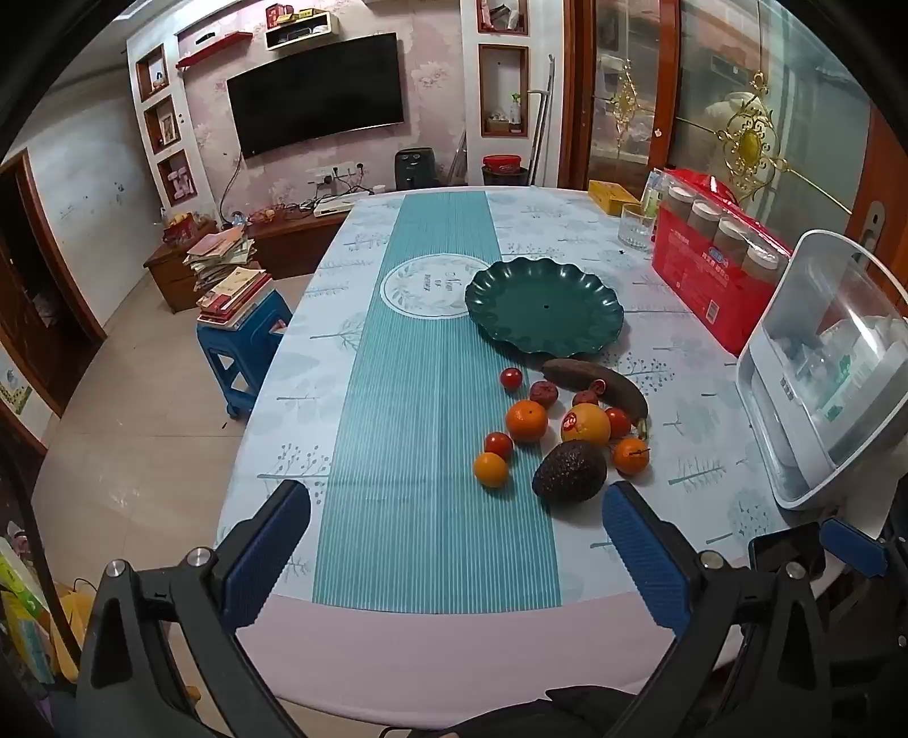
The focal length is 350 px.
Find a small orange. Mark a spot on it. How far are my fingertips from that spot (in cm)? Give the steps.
Where the fingertips would meet: pixel (451, 476), depth ≈ 13.1 cm
Small orange: pixel (528, 421), depth ≈ 35.4 cm
Ahead = object depth - fingertip depth = 35.4 - 13.1 = 22.3 cm
Right of the fingertips ≈ 7.8 cm
Down from the fingertips ≈ 0.2 cm
Total distance = sqrt(ahead^2 + right^2 + down^2) = sqrt(22.3^2 + 7.8^2 + 0.2^2) = 23.6 cm
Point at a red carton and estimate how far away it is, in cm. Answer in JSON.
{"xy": [720, 293], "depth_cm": 42.9}
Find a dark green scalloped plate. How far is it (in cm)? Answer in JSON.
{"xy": [537, 306], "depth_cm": 52.0}
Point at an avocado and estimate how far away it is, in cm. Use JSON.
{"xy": [572, 472], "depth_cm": 29.2}
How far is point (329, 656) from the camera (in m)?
0.230
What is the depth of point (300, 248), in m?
1.855
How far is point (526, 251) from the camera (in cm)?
64.8
